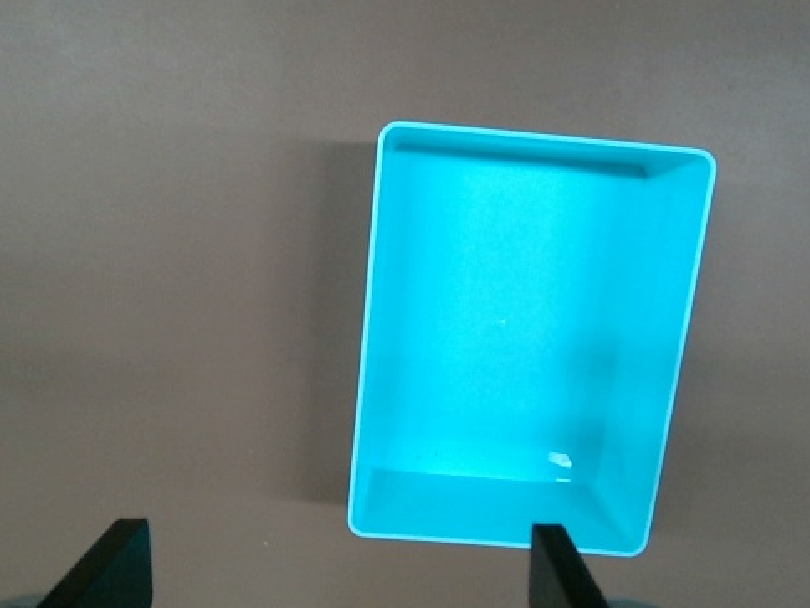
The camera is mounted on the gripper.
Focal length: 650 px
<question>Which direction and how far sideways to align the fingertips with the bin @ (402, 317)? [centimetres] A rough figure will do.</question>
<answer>Right 3 centimetres.</answer>
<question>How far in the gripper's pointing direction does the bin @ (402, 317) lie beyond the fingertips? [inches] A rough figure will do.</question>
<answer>Approx. 17 inches.</answer>
